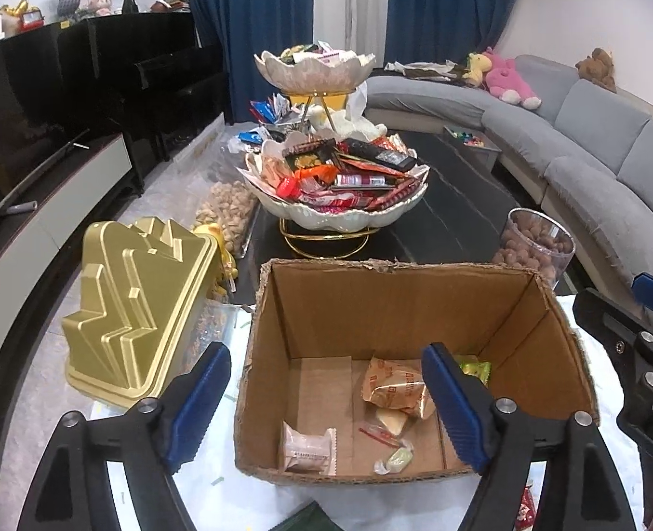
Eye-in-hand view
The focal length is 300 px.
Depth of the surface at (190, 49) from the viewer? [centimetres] about 139.2cm
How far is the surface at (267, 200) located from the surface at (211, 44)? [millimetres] about 2457mm
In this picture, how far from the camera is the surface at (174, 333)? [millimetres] about 226mm
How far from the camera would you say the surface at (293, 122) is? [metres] about 0.712m
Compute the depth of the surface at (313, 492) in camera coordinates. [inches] about 8.5in
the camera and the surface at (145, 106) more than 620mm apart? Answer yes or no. yes
